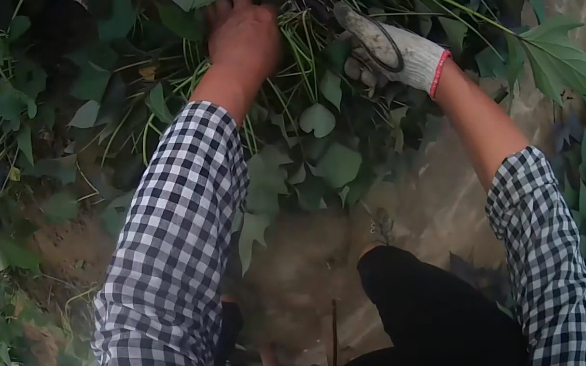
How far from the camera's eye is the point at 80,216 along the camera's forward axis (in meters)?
0.41

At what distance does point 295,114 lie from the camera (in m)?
0.41

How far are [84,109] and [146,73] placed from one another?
9.3cm

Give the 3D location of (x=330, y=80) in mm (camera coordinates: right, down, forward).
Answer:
(53, -137, 378)

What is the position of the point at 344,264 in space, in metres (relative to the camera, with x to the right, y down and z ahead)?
(0.112, 0.169, 0.605)

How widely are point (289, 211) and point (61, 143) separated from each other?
0.43m

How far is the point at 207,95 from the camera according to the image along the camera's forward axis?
262 mm

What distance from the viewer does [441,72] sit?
0.903 ft

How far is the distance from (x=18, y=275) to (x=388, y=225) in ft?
2.54

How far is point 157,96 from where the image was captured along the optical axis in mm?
282

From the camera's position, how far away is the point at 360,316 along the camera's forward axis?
0.66 meters

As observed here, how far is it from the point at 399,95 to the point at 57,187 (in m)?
0.55

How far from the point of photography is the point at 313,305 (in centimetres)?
62.8

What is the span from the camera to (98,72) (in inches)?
10.63

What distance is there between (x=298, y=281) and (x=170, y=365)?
18.54 inches

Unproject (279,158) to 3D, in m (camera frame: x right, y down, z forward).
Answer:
(-0.018, -0.033, 0.401)

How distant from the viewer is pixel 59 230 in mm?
410
